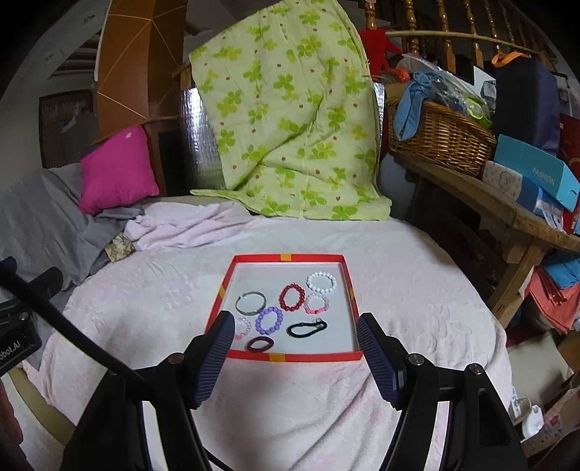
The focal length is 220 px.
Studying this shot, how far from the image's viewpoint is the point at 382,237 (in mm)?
675

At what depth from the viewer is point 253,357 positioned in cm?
32.9

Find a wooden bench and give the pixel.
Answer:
(508, 213)

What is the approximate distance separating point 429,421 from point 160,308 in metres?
0.514

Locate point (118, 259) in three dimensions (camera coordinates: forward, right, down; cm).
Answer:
(59.6, -60.6, 1.3)

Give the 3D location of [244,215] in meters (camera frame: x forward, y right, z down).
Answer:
(0.784, -0.179, -0.147)

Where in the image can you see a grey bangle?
[250, 303]

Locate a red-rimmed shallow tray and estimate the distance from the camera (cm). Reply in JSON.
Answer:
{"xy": [286, 357], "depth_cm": 32.1}

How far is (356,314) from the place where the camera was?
1.279ft

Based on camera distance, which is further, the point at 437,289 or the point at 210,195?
the point at 210,195

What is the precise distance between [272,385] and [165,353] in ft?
0.681

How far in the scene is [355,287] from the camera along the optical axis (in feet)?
1.592

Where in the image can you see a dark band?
[260,344]

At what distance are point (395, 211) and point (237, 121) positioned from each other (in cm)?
95.0

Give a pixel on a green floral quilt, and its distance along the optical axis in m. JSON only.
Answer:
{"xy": [286, 119], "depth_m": 0.835}

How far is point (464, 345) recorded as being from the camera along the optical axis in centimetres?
32.7

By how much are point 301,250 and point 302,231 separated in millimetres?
113

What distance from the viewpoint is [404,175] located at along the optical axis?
3.426ft

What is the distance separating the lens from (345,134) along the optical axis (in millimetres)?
897

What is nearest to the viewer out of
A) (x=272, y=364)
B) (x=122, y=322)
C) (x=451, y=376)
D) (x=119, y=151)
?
(x=451, y=376)

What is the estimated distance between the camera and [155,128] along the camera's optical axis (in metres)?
0.766

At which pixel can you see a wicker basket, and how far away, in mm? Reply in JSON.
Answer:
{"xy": [442, 137], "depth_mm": 537}

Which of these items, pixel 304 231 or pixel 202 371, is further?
pixel 304 231
